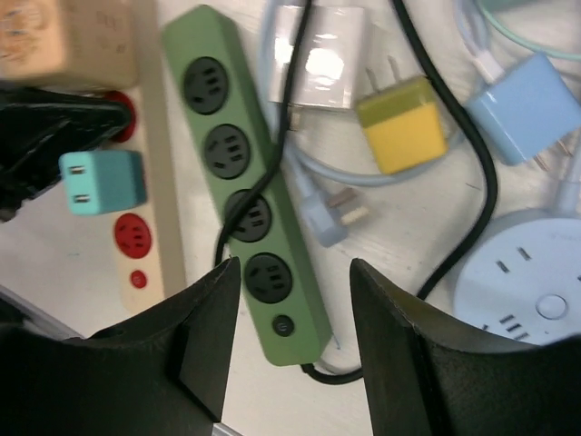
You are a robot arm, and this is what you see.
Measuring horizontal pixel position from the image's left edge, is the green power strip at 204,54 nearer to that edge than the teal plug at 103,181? no
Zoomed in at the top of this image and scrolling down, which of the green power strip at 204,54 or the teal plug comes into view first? the green power strip
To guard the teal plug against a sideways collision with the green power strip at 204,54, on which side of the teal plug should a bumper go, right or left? right
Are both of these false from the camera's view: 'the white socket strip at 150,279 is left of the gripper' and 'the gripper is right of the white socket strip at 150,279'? no
